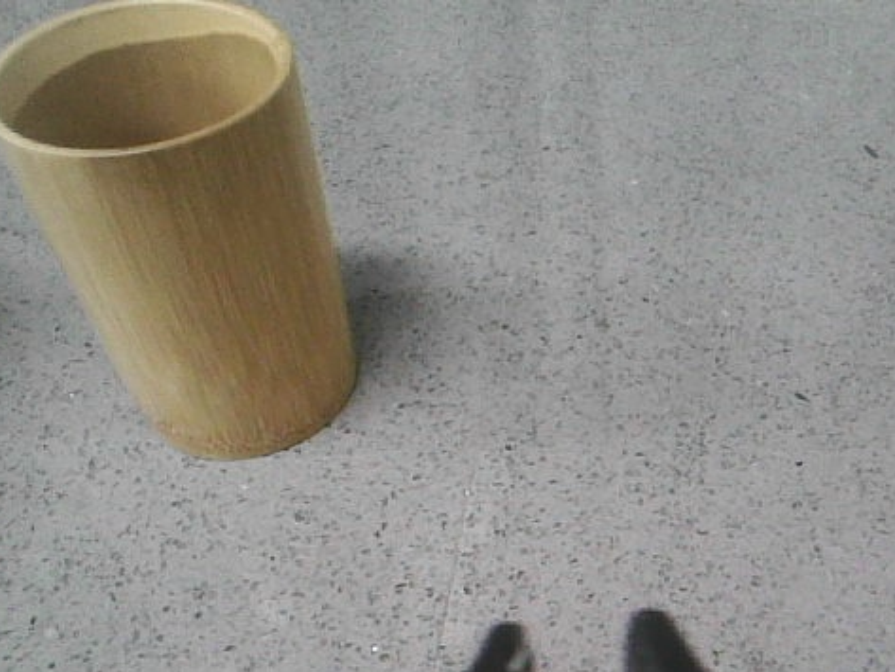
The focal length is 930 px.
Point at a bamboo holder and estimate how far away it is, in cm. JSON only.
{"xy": [148, 123], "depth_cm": 30.0}
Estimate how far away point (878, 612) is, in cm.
30.7
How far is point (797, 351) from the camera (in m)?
0.380
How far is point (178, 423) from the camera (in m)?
0.317
